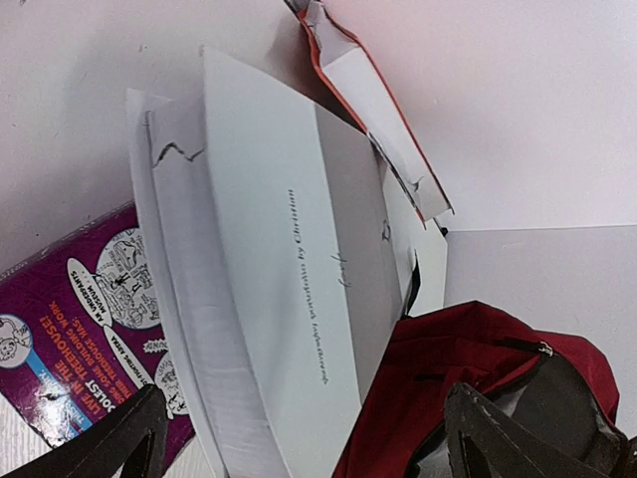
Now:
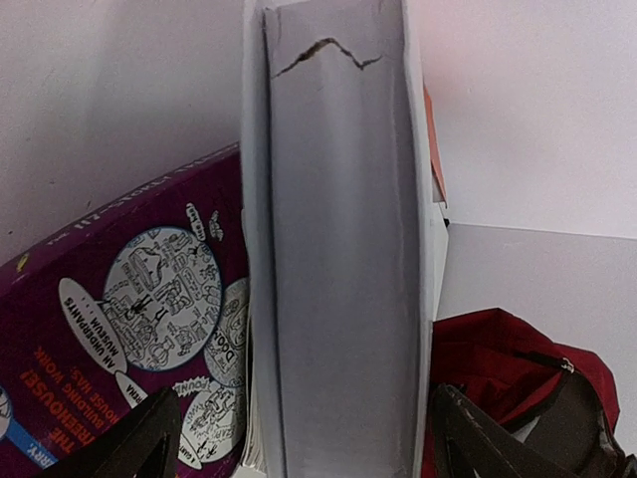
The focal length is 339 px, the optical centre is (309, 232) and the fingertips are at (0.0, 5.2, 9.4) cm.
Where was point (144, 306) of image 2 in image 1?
[124, 280]
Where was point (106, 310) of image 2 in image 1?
[98, 281]
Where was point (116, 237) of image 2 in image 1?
[105, 234]
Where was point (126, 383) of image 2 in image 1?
[111, 335]
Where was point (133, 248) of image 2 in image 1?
[116, 241]
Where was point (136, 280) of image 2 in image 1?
[118, 262]
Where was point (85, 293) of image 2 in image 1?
[84, 268]
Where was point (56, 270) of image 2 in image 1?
[65, 253]
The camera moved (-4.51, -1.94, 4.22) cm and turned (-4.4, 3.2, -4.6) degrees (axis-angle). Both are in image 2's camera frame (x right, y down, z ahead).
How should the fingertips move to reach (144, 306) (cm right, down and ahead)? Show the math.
In image 1: (124, 280)
Lens distortion: significant, but it mostly cancels in the depth
Corrected for the turn = (124, 280) rotated by (4.4, -3.2, 4.6) degrees = (98, 239)
Parallax in y = 239 - 306 = -67 px
Pixels from centre = 239 - 232 = 7 px
Depth = (focal length * move down - pixels from centre * move ahead) / parallax = (339 * (-1.94) - 7 * 4.22) / (-67) = (-657.66 - 29.54) / (-67) = -687.2 / (-67) = 10.3 cm
Right of the camera: about -5.5 cm
Down from the camera: about 2.5 cm
Offset = (right, down, depth) - fingertips = (-5.5, 2.5, 10.3) - (0.0, 5.2, 9.4) = (-5.5, -2.7, 0.9) cm
If I closed now, would that point be between the fingertips? no
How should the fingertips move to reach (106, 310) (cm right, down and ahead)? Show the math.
In image 1: (98, 281)
Lens distortion: significant, but it mostly cancels in the depth
Corrected for the turn = (98, 281) rotated by (4.4, -3.2, 4.6) degrees = (70, 238)
Parallax in y = 238 - 310 = -72 px
Pixels from centre = 238 - 232 = 6 px
Depth = (focal length * move down - pixels from centre * move ahead) / parallax = (339 * (-1.94) - 6 * 4.22) / (-72) = (-657.66 - 25.32) / (-72) = -682.98 / (-72) = 9.5 cm
Right of the camera: about -6.6 cm
Down from the camera: about 2.5 cm
Offset = (right, down, depth) - fingertips = (-6.6, 2.5, 9.5) - (0.0, 5.2, 9.4) = (-6.6, -2.7, 0.1) cm
If I closed now, would that point be between the fingertips? no
